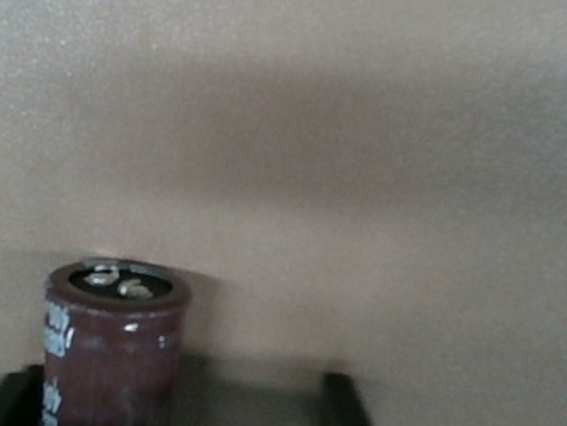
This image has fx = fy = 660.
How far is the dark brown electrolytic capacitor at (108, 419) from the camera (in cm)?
13.0
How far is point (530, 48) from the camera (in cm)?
13.4
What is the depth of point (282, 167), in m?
0.142
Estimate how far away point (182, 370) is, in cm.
15.1
